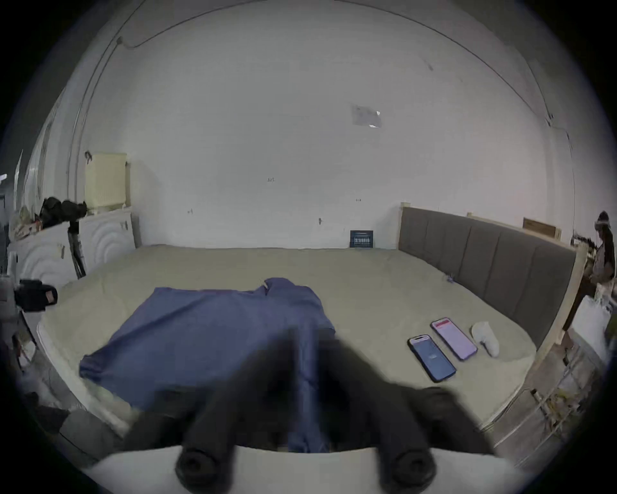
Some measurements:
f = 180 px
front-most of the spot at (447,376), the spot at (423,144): The spot at (447,376)
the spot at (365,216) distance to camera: 126.4 cm
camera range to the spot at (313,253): 112.3 cm
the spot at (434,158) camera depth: 116.1 cm
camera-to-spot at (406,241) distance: 110.8 cm
